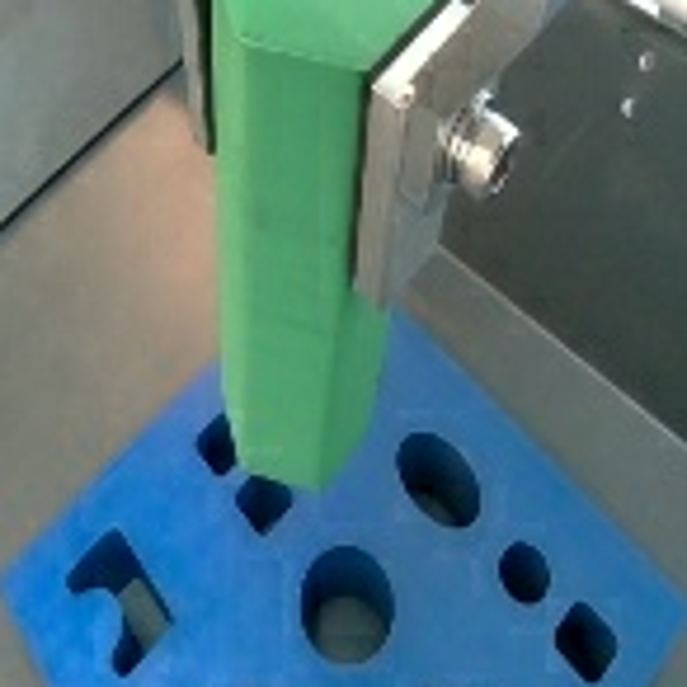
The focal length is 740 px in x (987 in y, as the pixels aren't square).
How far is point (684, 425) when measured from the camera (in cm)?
43.1

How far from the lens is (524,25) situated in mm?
102

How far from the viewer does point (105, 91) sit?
0.543m

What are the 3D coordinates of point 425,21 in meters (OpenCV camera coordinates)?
(0.014, -0.040, 0.124)

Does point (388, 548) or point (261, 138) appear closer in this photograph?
point (261, 138)

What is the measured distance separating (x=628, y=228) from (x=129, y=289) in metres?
0.303

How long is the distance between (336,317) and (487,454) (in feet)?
0.794

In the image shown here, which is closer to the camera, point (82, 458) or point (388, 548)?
point (388, 548)

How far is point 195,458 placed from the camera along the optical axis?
37.0 centimetres

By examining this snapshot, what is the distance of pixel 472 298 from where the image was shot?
478 millimetres

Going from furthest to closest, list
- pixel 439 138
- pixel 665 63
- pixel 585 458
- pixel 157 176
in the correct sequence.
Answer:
pixel 157 176, pixel 585 458, pixel 665 63, pixel 439 138

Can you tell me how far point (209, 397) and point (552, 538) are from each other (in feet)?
0.584

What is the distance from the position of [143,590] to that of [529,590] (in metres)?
0.197

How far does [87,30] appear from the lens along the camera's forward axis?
1.747ft

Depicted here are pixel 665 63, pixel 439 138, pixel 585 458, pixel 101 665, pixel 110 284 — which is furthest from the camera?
pixel 110 284

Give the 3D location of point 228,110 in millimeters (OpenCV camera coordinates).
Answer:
(-21, -32, 132)

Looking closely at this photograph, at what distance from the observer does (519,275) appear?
0.465 metres

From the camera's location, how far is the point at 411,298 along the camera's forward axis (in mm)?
478

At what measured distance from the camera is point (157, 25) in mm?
566

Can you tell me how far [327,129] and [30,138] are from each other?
0.456 meters

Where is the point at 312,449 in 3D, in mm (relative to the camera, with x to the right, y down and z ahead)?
(-8, 19, 175)

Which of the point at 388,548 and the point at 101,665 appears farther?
the point at 388,548

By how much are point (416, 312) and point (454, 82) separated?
14.28 inches
